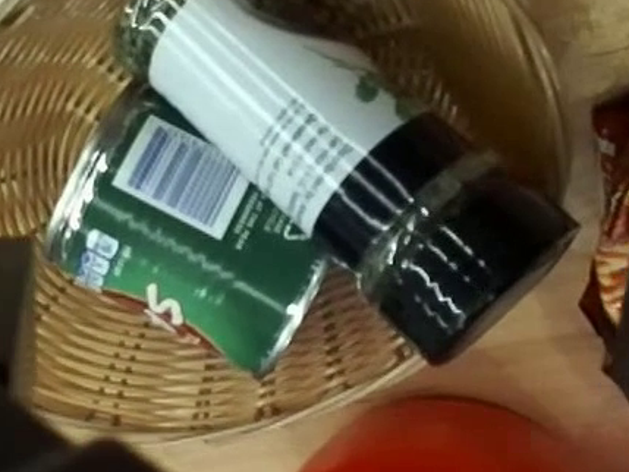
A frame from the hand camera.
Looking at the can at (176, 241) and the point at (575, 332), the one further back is the point at (575, 332).
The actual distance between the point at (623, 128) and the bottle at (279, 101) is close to 4.3 in.
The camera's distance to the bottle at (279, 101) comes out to 10.6 in.
